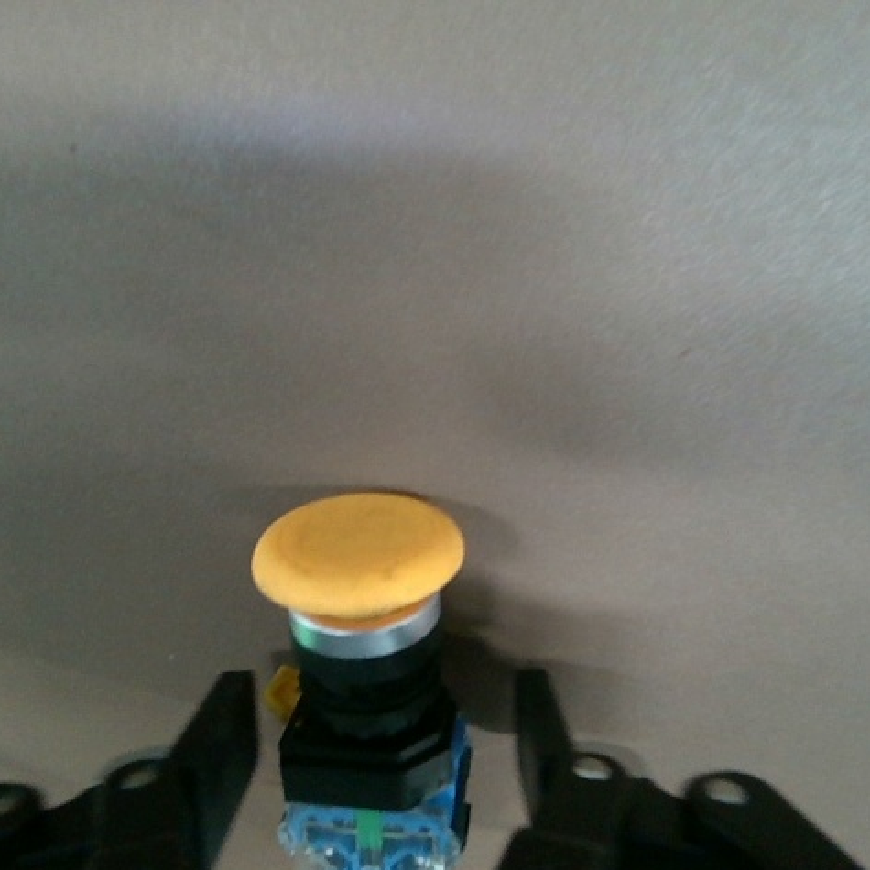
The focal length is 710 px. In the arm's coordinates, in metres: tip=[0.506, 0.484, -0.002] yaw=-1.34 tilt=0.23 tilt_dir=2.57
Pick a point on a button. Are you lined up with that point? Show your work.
Button: at (363, 704)
Where the gripper would land: (384, 700)
Gap right in the picture ≈ 0.004 m
Gap up in the picture ≈ 0.022 m
Picture right, in the arm's axes = (cos(yaw), sin(yaw)) = (cos(-1.34), sin(-1.34)) = (0.229, -0.973)
Picture up, in the arm's axes = (-sin(yaw), cos(yaw)) = (0.973, 0.229)
Move = gap right · picture right + gap up · picture up = 0.004 · (0.229, -0.973) + 0.022 · (0.973, 0.229) = (0.022, 0.001) m
Goal = tip + move = (0.506, 0.484) + (0.022, 0.001) = (0.528, 0.485) m
Distance to move = √(0.022² + 0.001²) = 0.022 m
Lined up (within 0.02 m)? 0.022 ≥ 0.02, so no
